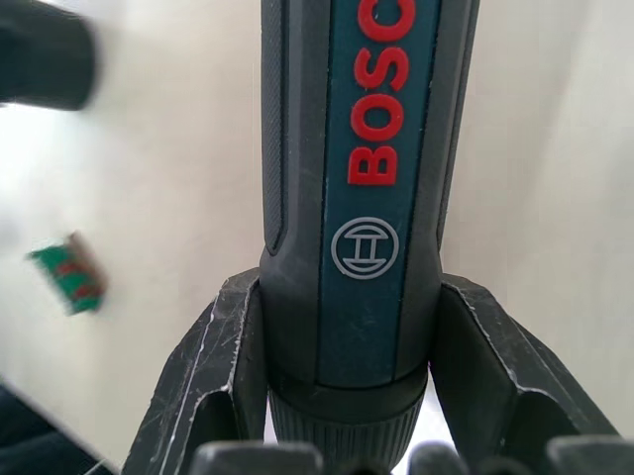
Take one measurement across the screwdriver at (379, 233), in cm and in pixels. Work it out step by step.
True size ≈ 3.2 cm
Edge pixels: (266, 233), (441, 234)
Apparent size = √((441 - 266)² + (234 - 233)²) = 175 px
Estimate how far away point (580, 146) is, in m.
0.10
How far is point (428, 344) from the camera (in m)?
0.08
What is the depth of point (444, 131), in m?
0.06
